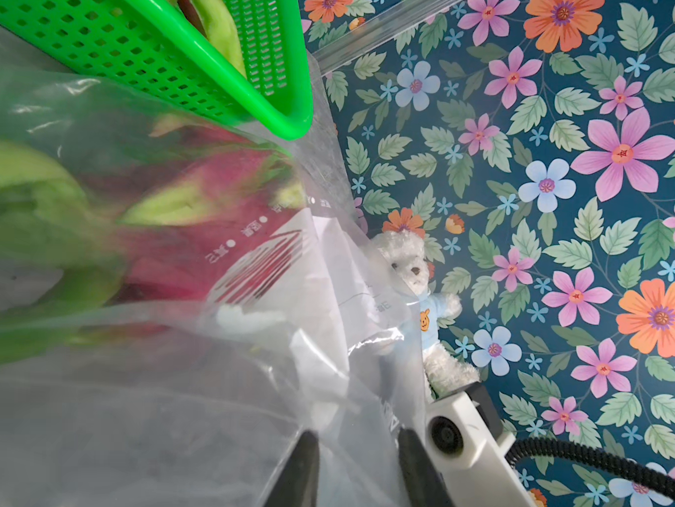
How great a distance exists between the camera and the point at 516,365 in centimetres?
60.7

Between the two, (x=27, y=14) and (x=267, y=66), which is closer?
(x=27, y=14)

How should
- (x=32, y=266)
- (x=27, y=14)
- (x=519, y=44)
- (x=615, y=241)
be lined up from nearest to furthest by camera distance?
(x=32, y=266)
(x=27, y=14)
(x=615, y=241)
(x=519, y=44)

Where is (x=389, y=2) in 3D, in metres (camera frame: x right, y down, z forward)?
(0.098, -0.435, 0.615)

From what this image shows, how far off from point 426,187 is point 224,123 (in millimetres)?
481

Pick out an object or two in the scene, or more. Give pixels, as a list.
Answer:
- bagged dragon fruit [213, 205]
- zip-top bag [119, 422]

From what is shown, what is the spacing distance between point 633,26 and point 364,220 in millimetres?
553

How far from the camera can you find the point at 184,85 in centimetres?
22.3

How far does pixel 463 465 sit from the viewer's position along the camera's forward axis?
15.4cm

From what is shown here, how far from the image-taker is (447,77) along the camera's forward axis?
63.4 cm

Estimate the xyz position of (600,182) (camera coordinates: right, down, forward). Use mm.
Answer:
(456, -115, 541)

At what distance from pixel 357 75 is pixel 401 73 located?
97mm

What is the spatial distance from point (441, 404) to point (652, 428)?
638 millimetres

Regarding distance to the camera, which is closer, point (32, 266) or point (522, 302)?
point (32, 266)

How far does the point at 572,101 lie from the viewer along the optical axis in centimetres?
55.2

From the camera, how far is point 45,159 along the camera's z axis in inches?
6.34

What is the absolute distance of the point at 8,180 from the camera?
0.150 meters

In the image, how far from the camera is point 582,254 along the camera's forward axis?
1.825 feet
